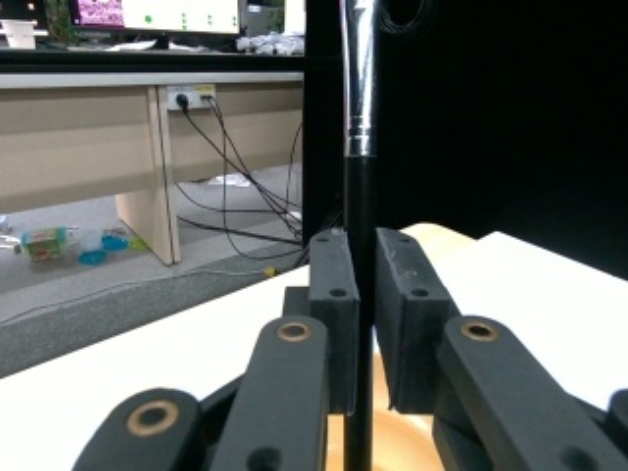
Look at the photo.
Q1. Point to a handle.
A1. column 360, row 118

